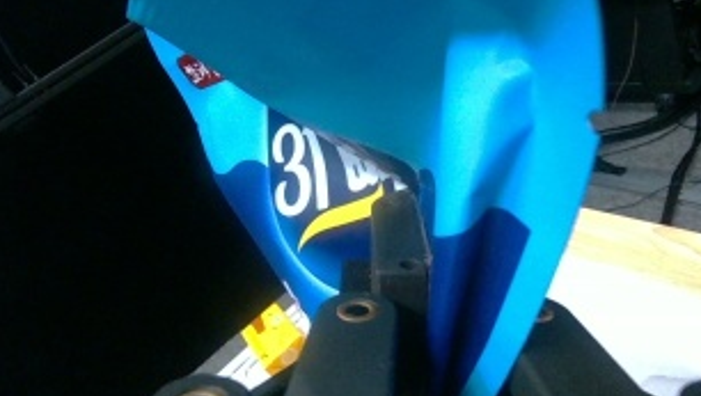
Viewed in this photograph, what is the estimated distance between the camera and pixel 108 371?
117.6 cm

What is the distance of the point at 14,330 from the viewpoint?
1064mm

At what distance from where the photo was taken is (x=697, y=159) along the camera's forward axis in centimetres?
133.3

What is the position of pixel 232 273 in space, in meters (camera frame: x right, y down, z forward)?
(-0.298, 0.193, 1.270)

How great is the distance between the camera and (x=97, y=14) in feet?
3.46

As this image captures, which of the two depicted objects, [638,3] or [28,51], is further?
[638,3]

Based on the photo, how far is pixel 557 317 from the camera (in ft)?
0.24

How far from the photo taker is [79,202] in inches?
42.15

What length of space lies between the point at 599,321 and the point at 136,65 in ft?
3.30

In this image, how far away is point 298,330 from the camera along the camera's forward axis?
41.5cm

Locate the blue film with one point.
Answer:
(374,53)

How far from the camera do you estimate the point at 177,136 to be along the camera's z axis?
3.704 feet

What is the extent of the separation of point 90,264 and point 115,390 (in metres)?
0.33

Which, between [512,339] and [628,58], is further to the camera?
[628,58]

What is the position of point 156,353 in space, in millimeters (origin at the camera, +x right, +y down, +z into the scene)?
(-475, 384, 1228)

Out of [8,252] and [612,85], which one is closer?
[8,252]

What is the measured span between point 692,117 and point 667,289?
1.35 meters

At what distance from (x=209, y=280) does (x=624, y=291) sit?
40.43 inches
